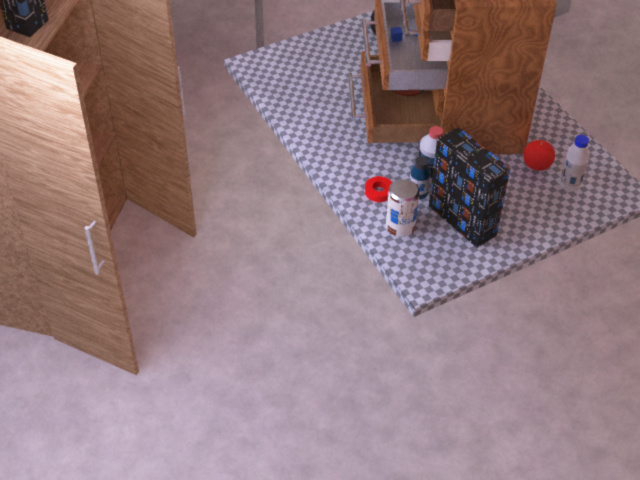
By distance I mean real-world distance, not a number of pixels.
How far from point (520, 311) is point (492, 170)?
3.217ft

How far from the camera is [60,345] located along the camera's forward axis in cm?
300.0

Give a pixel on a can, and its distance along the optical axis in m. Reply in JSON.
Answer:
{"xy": [402, 208], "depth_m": 2.295}

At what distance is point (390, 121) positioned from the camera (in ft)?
8.495

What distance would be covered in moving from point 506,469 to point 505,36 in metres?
1.133

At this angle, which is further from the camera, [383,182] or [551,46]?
[551,46]

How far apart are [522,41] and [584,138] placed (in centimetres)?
26.7

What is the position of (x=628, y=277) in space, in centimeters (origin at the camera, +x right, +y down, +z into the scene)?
(92.0, 11.2, 318.8)

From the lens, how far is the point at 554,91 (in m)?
3.746

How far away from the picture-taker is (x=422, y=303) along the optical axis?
224.6 centimetres

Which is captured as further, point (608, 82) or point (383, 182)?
point (608, 82)

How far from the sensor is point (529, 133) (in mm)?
2597

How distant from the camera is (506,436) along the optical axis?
282.2 centimetres

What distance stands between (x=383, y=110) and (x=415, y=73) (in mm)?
241

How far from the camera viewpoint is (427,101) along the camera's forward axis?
2.639m

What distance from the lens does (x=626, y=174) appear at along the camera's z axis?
8.226 ft

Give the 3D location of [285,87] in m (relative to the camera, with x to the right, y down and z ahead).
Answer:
(-0.087, -0.385, 2.700)

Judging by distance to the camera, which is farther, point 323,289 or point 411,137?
point 323,289
